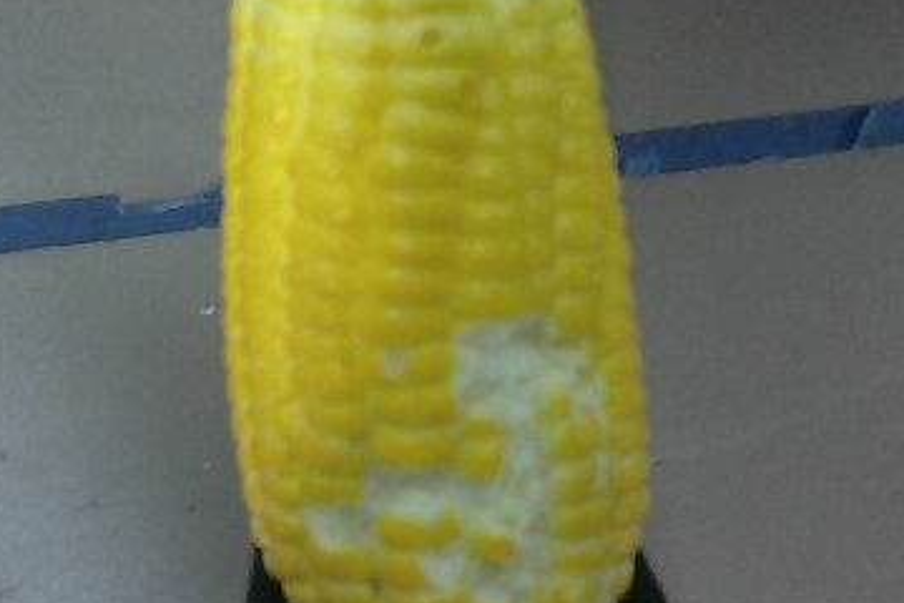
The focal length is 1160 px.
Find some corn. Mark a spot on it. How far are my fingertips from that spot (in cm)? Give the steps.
Where the fingertips would meet: pixel (441, 595), depth ≈ 16.0 cm
Corn: pixel (435, 347), depth ≈ 10.4 cm
Ahead = object depth - fingertip depth = 10.4 - 16.0 = -5.6 cm
Right of the fingertips ≈ -0.5 cm
Down from the fingertips ≈ -4.2 cm
Straight-line distance = √(ahead² + right² + down²) = √((-5.6)² + (-0.5)² + (-4.2)²) = 7.0 cm
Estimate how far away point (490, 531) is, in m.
0.106
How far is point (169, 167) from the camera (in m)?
0.249
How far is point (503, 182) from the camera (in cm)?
10.3
